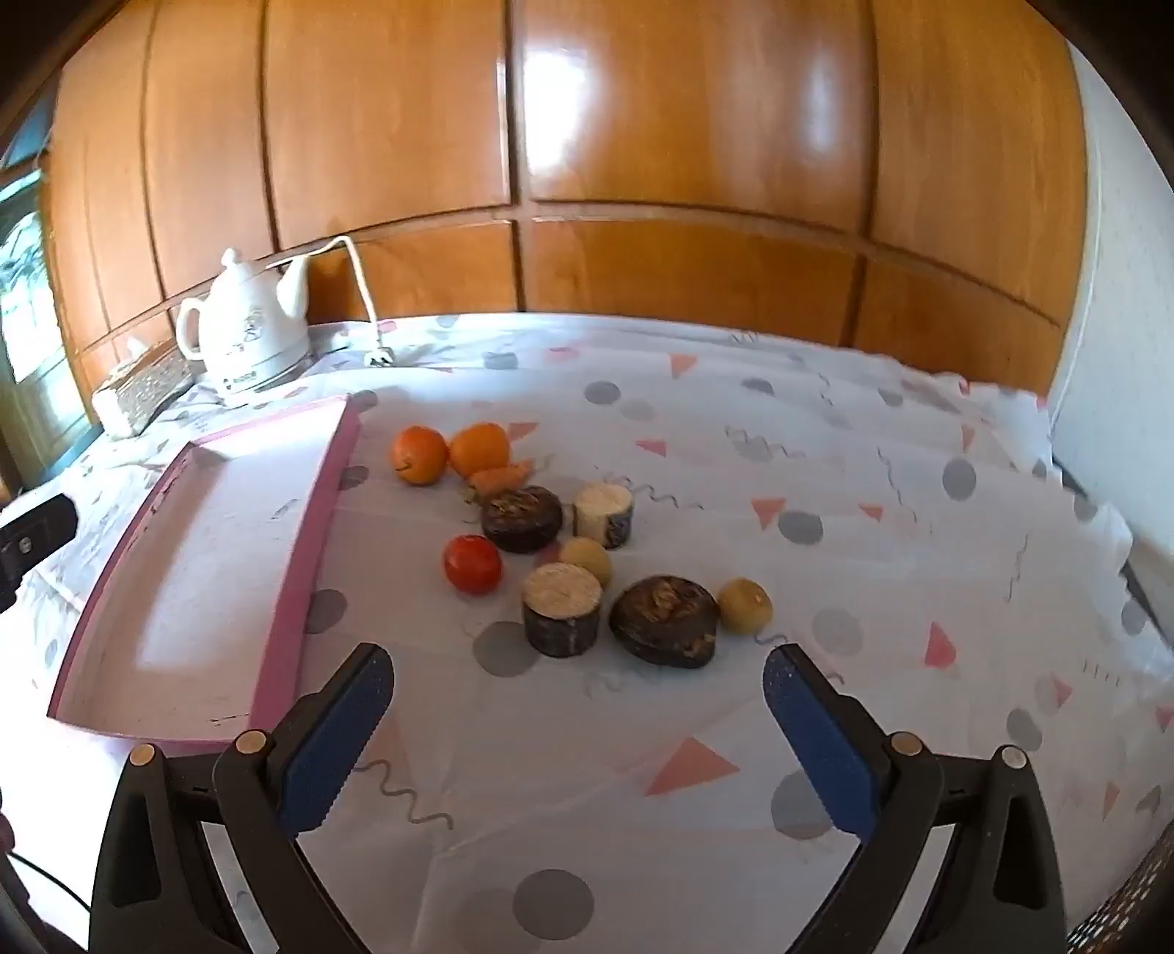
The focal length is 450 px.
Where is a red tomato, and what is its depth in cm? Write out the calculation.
Location: (470, 558)
Edge pixels: (443, 565), (502, 565)
Apparent size = 502 − 443 = 59 px
Actual size ≈ 2.9 cm
Depth = focal length × actual size ÷ apparent size = 450 × 2.9 ÷ 59 = 22.1 cm
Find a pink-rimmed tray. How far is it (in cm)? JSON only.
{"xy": [242, 544], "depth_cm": 24.2}
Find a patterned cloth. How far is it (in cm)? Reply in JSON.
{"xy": [601, 800], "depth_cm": 14.1}
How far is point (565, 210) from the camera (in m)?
0.419
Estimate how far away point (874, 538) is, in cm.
24.6
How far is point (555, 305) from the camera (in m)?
0.492
